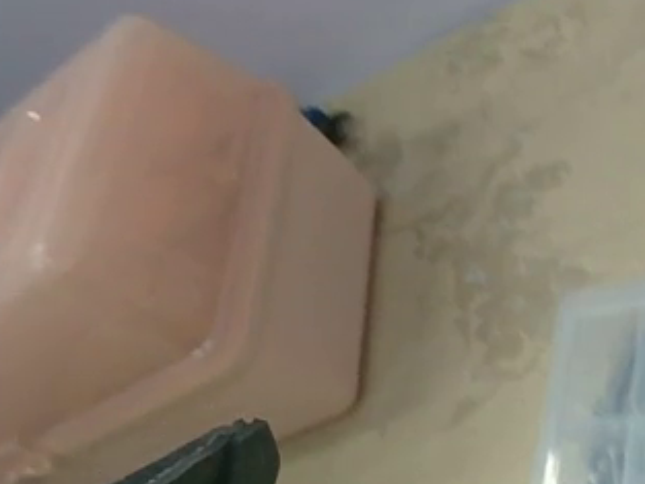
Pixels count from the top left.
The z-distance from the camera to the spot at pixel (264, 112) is 59 cm.
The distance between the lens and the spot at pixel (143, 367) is 52 cm.
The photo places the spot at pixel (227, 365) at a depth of 50 cm.
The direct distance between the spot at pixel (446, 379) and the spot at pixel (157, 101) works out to 23 cm.
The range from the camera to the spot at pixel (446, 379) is 52 cm.
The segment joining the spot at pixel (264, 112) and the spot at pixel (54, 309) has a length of 18 cm.
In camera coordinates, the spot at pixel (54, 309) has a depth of 49 cm.
